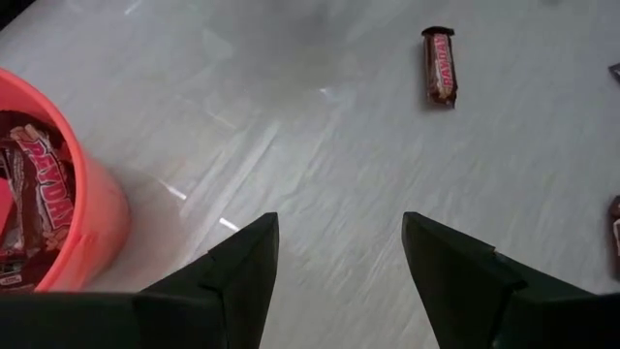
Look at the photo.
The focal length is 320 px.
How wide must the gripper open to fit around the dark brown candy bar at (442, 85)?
Something like 2.9 cm.

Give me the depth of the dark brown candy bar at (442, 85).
The dark brown candy bar at (442, 85) sits about 32.3 cm away.

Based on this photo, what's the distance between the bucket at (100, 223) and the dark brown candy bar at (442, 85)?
31.7 cm or so.

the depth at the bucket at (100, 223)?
It's 17.1 cm away.

